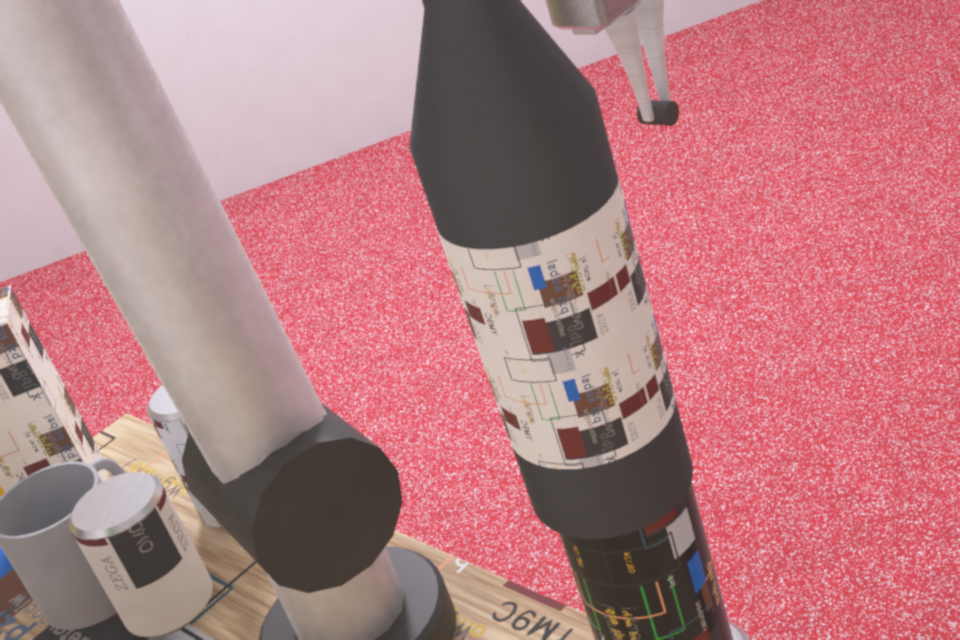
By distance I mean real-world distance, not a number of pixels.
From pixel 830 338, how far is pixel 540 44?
6.966 feet

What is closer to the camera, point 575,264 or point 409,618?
point 575,264

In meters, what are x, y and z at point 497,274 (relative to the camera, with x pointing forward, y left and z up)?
(0.530, -0.007, 0.018)

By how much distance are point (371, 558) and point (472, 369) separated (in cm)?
190.5

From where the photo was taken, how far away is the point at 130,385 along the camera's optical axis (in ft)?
10.306

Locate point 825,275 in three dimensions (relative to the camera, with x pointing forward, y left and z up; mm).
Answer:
(2710, -684, 88)

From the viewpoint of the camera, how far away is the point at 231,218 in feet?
12.401

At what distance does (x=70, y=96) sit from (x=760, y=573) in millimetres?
1594

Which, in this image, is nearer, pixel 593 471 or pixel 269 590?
pixel 593 471

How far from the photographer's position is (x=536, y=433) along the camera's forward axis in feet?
1.882

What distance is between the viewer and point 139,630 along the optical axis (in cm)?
104.7

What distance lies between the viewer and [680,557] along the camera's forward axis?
62.0cm

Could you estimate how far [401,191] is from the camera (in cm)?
361.2

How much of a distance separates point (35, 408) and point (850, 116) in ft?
8.205

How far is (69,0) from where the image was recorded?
0.693 meters

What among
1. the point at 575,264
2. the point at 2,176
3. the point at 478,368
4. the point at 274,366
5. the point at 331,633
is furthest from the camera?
the point at 2,176

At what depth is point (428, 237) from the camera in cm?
334.2
